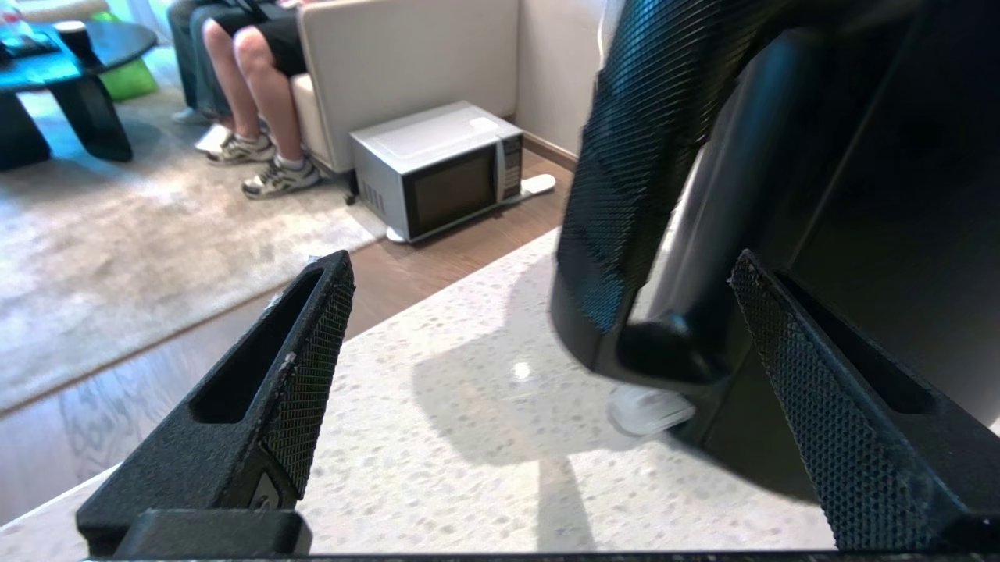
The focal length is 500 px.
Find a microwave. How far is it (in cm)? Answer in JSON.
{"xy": [439, 157], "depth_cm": 150.2}
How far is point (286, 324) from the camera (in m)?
0.090
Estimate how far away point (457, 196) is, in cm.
159.4
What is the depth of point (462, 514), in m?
0.179
